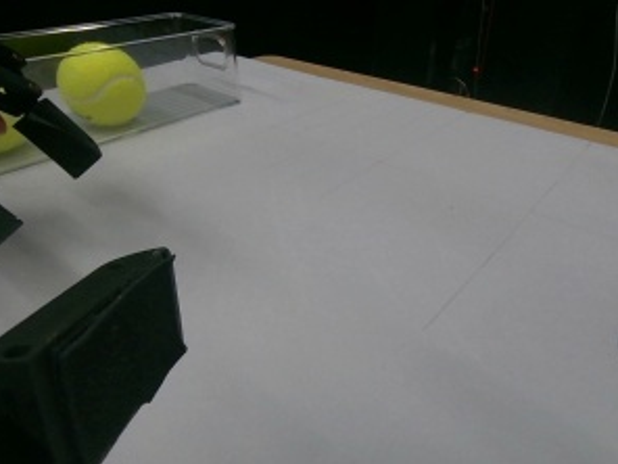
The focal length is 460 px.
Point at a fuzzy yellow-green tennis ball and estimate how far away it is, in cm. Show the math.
Position in the image: (101, 78)
Opposite edges: (101, 44), (101, 124)
Size in pixels = 124 − 44 = 80 px
Physical size ≈ 6.0 cm
Depth = focal length × physical size ÷ size in pixels = 460 × 6.0 ÷ 80 = 34.5 cm
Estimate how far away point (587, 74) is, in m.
1.453
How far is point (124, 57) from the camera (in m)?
0.357
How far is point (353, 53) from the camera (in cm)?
140.2
